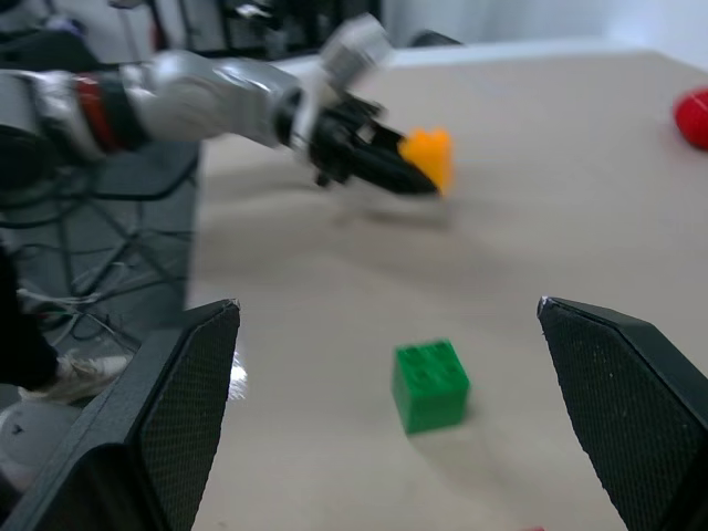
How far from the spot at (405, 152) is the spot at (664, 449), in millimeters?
The distance is about 315 mm.

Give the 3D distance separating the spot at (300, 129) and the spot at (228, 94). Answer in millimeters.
approx 62 mm

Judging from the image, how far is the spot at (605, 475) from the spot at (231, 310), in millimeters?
Estimated: 77 mm.

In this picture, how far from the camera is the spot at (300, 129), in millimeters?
344 mm from the camera.

